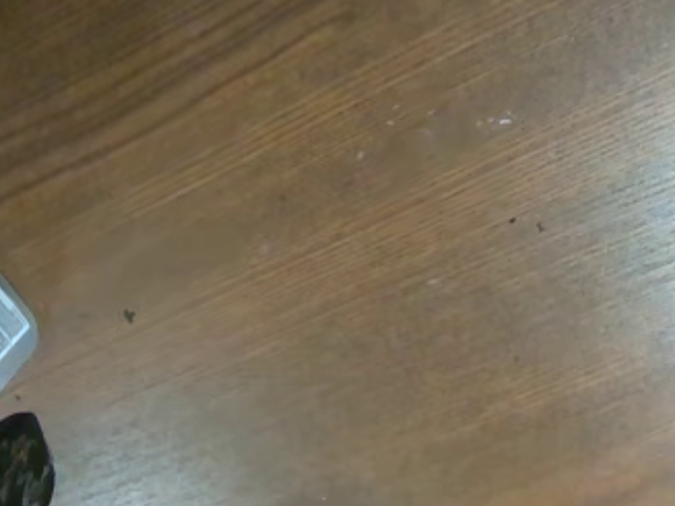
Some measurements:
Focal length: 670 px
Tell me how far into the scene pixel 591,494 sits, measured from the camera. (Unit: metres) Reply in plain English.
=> That's 0.316 metres.
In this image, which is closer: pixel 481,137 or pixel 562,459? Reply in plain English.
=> Pixel 481,137, by the look of it.
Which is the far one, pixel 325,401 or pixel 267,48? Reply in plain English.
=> My answer is pixel 325,401.
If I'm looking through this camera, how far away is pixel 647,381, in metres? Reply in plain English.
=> About 0.289 metres.
